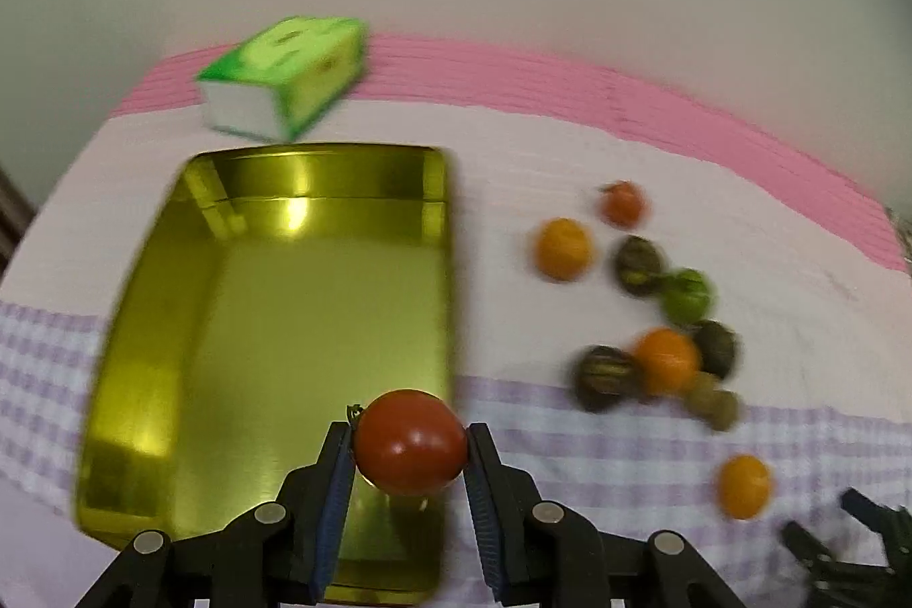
How far does the camera sit from the shiny gold tin tray?
A. 84.9cm
B. 55.8cm
C. 36.7cm
D. 24.2cm
D
Tell me how wide the red tomato @ (410, 447) is.
A. 6.5cm
B. 13.8cm
C. 1.4cm
D. 3.0cm
D
What's the distance to the red tomato @ (410, 447) from the camera position?
A. 4.8cm
B. 48.1cm
C. 10.3cm
D. 22.3cm
C
Please compute the straight-line distance between the orange @ (667, 355) and the red tomato @ (410, 447).
A. 34.7cm
B. 16.8cm
B
